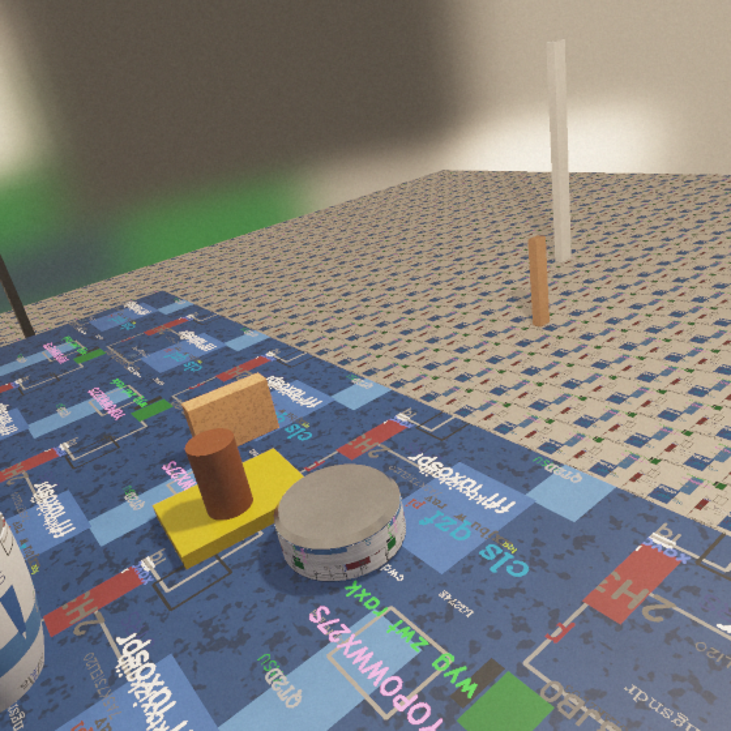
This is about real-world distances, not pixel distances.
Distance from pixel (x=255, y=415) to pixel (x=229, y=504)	13 cm
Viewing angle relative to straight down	65°
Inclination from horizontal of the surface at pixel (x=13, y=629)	82°
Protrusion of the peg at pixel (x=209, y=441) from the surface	6 cm
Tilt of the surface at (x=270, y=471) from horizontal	0°
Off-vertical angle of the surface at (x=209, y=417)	0°
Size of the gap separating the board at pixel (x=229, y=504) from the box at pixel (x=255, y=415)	5 cm
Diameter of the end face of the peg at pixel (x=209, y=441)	3 cm
